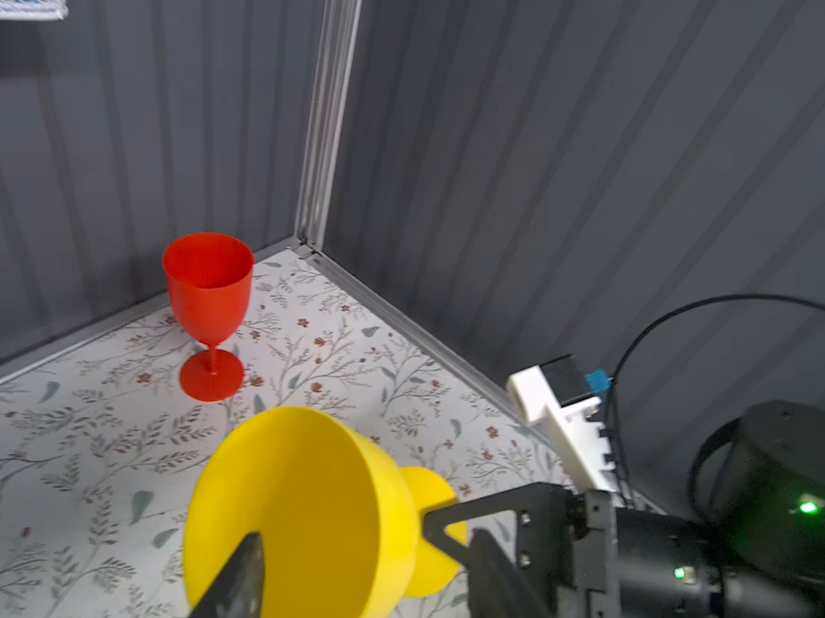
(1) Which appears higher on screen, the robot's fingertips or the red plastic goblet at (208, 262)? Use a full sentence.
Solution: In the photo, the red plastic goblet at (208, 262) appears higher than the robot's fingertips.
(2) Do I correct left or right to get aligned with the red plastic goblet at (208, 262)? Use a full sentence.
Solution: To grasp the red plastic goblet at (208, 262), the jaws have to slide left.
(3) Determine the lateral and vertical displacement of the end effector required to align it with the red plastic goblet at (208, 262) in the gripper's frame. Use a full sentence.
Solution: In the gripper's frame, pointing the fingers straight at the red plastic goblet at (208, 262) calls for a shift of 6.3 in left and 3.0 in down.
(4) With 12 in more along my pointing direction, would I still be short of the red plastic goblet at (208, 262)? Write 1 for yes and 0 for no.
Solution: 1
